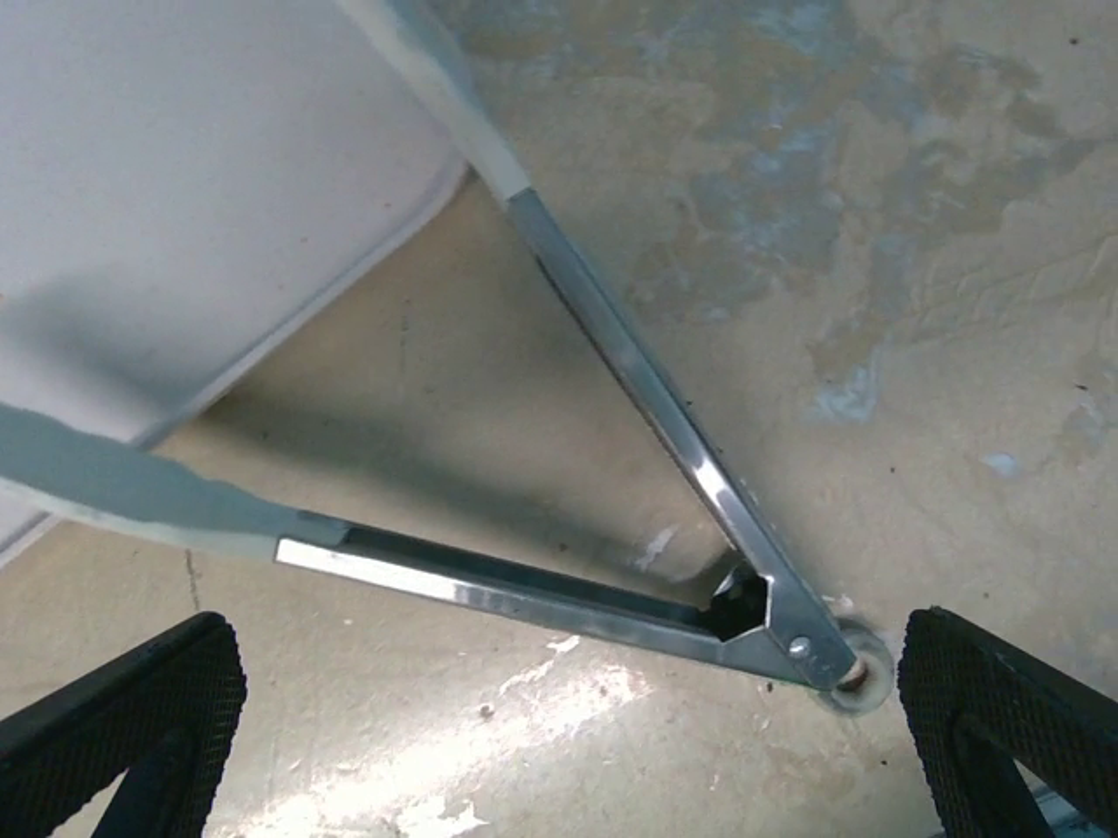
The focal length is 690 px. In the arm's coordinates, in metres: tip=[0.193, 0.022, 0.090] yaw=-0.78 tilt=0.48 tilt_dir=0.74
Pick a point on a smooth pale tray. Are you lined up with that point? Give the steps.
Smooth pale tray: pixel (215, 161)
Going straight down, the gripper lands at: (562, 536)
Offset right in the picture ~ -0.091 m
Offset up in the picture ~ 0.101 m
Picture right, in the arm's axes = (cos(yaw), sin(yaw)) = (cos(-0.78), sin(-0.78)) = (0.711, -0.703)
Picture up, in the arm's axes = (-sin(yaw), cos(yaw)) = (0.703, 0.711)
Move = offset right * picture right + offset up * picture up = -0.091 * (0.711, -0.703) + 0.101 * (0.703, 0.711) = (0.006, 0.136) m
Target = tip + move = (0.193, 0.022) + (0.006, 0.136) = (0.199, 0.158) m
Distance to move = sqrt(0.006**2 + 0.136**2) = 0.136 m
Lined up (within 0.02 m)? 0.136 >= 0.02, so no
